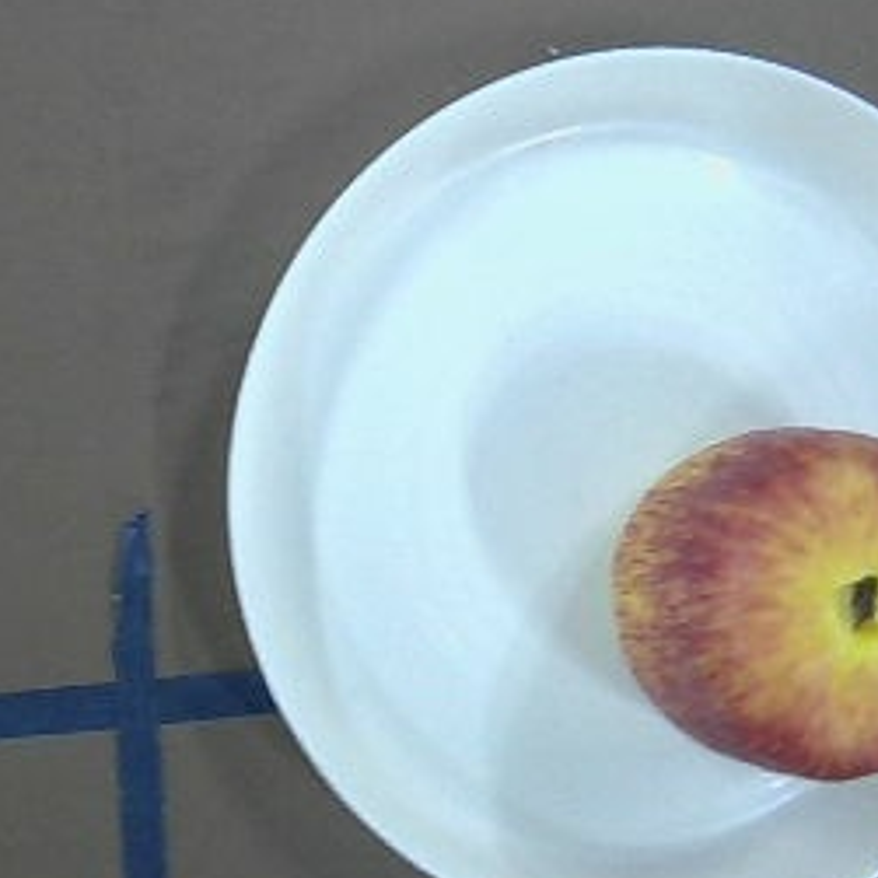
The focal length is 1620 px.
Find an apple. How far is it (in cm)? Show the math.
Pixel: (816, 599)
Edge pixels: (811, 428), (811, 774)
Span in pixels = 774 − 428 = 346 px
Physical span ≈ 6.5 cm
Depth = focal length × physical span ÷ span in pixels = 1620 × 6.5 ÷ 346 = 30.4 cm
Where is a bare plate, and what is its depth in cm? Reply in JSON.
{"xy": [638, 253], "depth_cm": 35.3}
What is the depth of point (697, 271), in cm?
35.4
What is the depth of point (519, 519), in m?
0.348
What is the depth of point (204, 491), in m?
0.349
